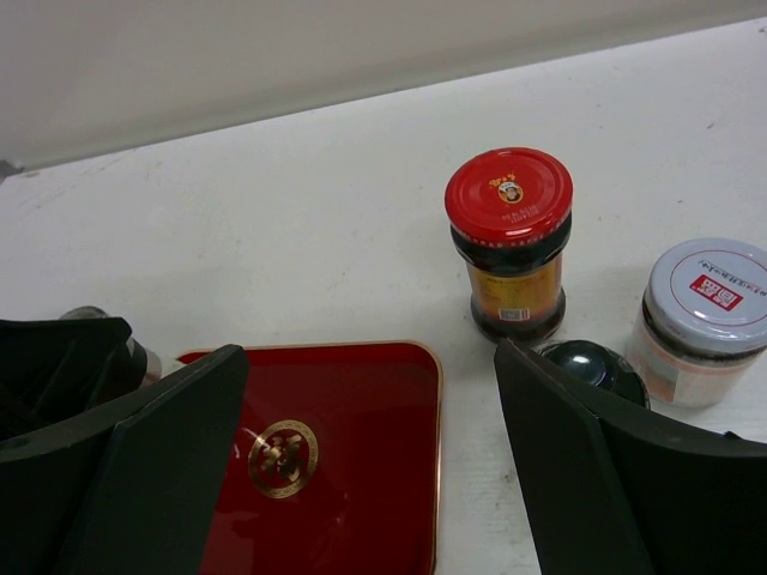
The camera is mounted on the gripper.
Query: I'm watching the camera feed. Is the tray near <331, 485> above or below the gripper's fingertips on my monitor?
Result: below
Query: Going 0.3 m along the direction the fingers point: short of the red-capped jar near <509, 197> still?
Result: no
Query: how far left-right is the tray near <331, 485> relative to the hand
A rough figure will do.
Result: left 0.03 m
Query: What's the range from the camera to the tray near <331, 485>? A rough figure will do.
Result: 0.32 m
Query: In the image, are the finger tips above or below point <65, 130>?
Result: below
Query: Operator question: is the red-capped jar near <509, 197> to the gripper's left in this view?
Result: no
